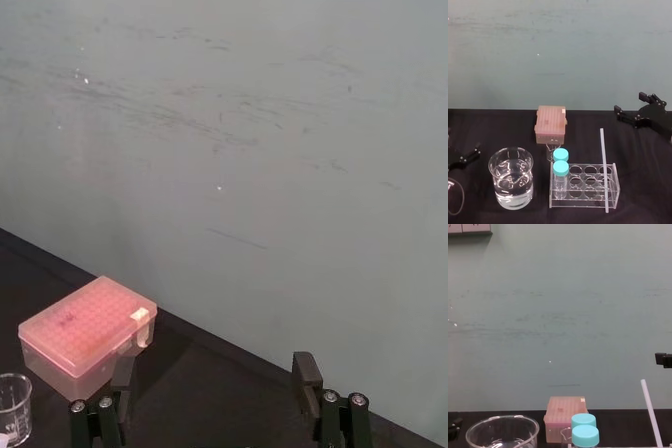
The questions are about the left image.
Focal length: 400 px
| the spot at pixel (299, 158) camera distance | 0.633 m. |
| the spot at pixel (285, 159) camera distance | 0.643 m. |
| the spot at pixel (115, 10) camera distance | 0.680 m. |
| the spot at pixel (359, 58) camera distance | 0.546 m. |
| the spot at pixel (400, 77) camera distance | 0.533 m. |
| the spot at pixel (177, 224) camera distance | 0.796 m. |
